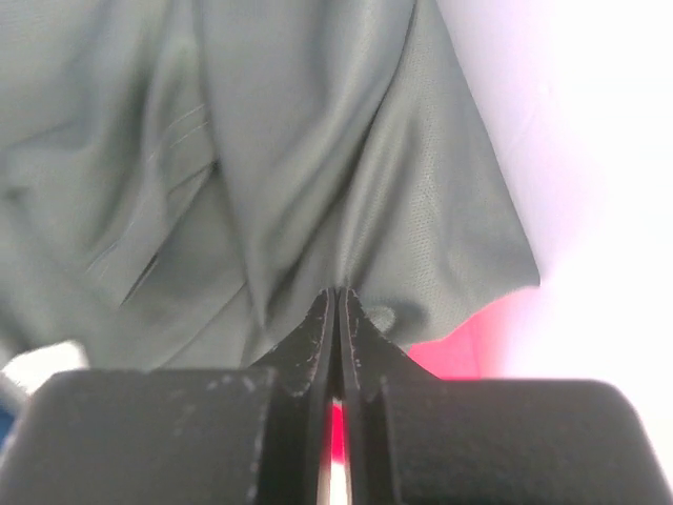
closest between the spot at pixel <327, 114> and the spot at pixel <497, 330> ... The spot at pixel <327, 114>.
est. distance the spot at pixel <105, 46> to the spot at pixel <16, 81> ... 1.3 inches.
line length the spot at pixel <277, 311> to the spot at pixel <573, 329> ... 5.3 inches.
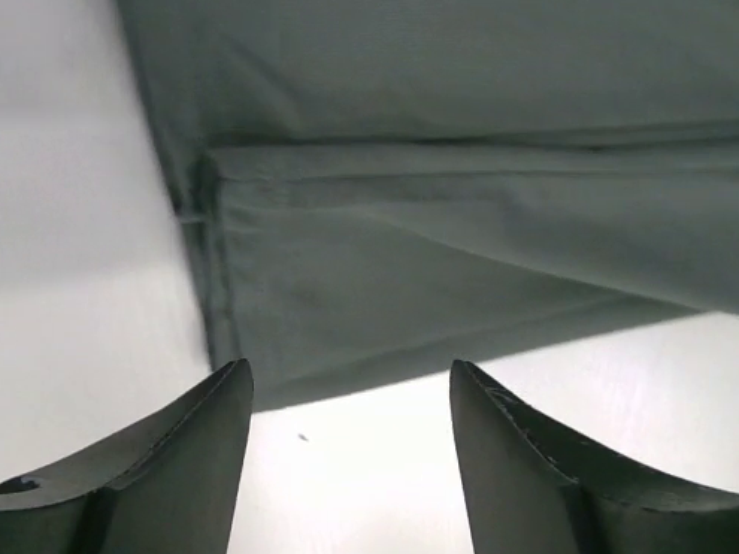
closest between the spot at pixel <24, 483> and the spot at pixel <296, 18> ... The spot at pixel <24, 483>.
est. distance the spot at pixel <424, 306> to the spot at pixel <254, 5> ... 5.5 inches.
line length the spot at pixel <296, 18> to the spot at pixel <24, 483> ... 6.9 inches.
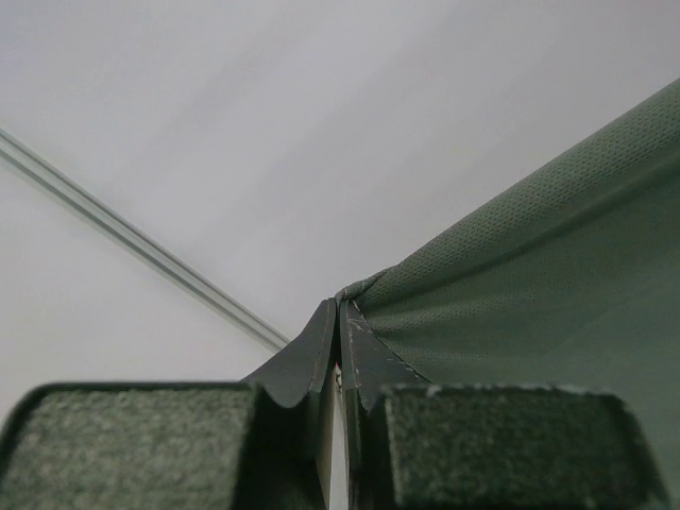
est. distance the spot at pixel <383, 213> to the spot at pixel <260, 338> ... 13.3 inches.
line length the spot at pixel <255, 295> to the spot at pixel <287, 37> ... 17.5 inches.
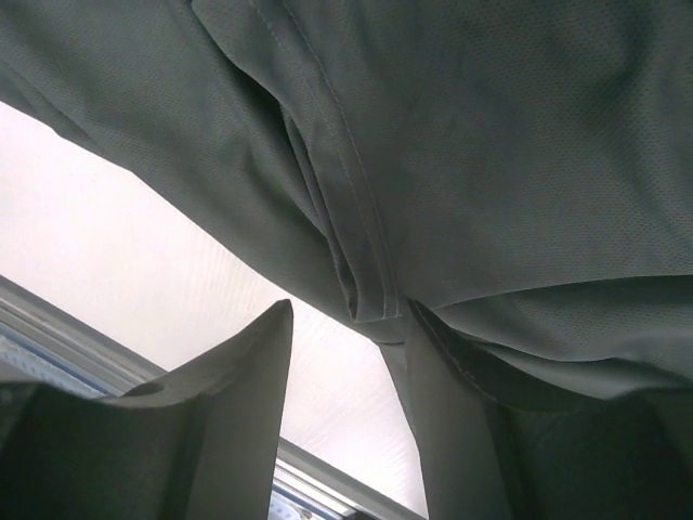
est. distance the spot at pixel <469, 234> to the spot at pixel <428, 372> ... 3.1 inches.
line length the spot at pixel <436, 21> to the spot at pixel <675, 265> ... 4.5 inches.
